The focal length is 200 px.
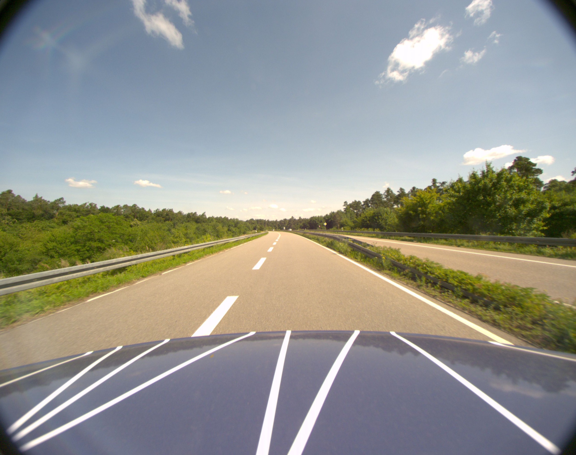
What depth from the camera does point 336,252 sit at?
491 inches

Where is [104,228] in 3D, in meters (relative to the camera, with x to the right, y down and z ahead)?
(-32.54, -0.28, 35.57)

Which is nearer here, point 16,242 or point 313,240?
point 313,240

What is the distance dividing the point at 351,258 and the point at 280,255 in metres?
4.32

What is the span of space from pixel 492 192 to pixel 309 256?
14150 millimetres

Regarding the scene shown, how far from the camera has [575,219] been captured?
966 inches

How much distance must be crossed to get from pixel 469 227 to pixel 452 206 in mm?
2066

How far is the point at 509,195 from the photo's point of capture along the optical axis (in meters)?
13.4

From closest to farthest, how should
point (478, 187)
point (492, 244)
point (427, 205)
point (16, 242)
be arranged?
point (492, 244)
point (478, 187)
point (427, 205)
point (16, 242)

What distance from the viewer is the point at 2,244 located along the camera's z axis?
33.2m

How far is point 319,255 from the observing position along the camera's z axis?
11893mm

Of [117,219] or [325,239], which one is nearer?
[325,239]

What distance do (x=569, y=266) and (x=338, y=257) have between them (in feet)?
25.7

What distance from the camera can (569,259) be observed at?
7.50 m

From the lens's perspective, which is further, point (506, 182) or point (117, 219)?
point (117, 219)

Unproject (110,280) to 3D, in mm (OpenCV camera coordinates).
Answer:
(-5573, 1572, 6303)

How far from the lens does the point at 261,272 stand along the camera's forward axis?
770cm

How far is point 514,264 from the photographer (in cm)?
752

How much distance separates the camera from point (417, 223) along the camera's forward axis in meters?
21.4

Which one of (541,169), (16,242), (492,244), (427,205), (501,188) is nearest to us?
(492,244)

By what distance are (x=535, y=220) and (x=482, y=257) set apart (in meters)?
8.89

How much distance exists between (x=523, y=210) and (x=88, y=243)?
55.3 m

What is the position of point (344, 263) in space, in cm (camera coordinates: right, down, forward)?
(246, 149, 900)
